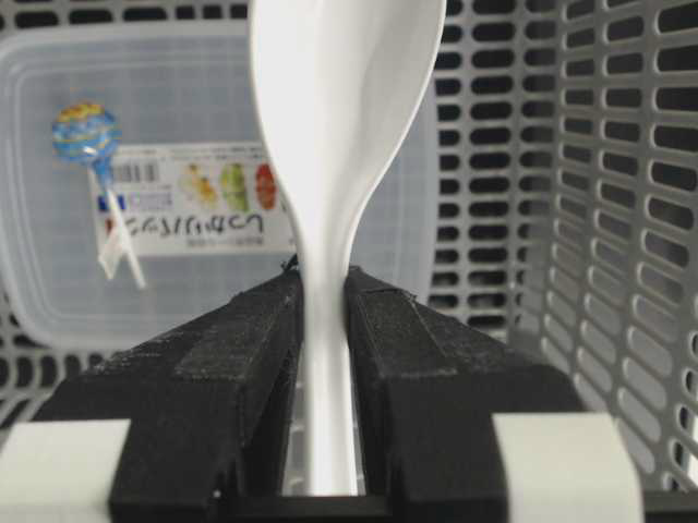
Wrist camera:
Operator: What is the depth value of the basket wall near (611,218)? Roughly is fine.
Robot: Around 363mm.
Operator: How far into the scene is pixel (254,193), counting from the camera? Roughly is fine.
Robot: Around 333mm.
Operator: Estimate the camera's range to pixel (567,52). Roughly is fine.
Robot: Around 369mm.
